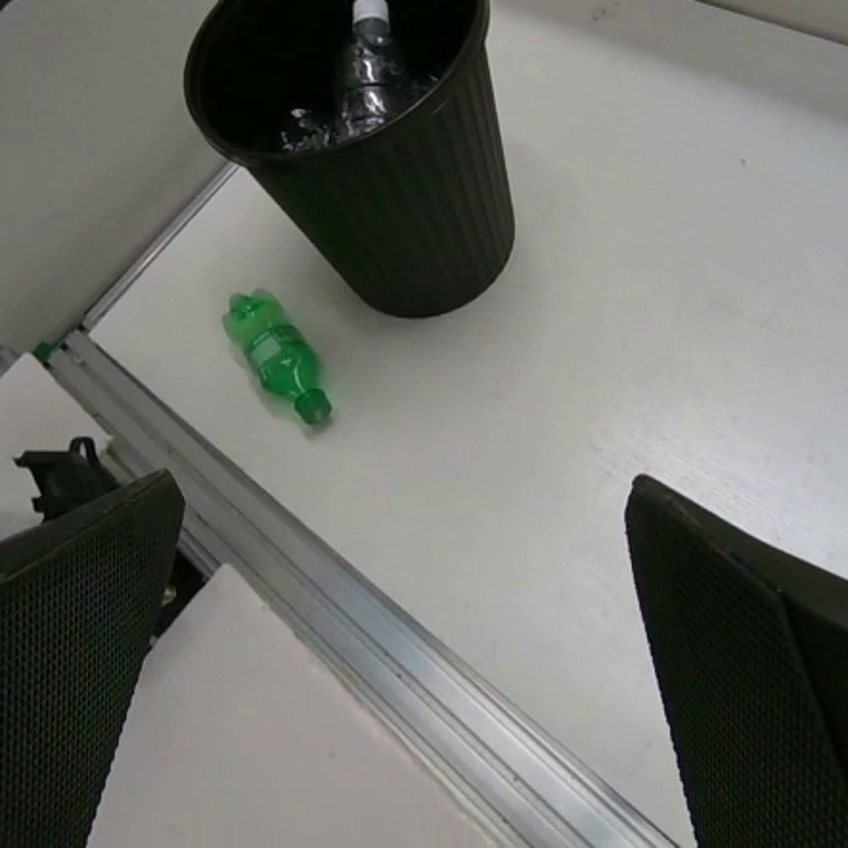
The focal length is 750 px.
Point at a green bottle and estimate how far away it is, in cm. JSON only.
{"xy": [286, 364], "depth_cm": 70.5}
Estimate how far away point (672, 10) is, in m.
0.81
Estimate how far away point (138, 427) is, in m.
0.80
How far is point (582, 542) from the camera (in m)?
0.62
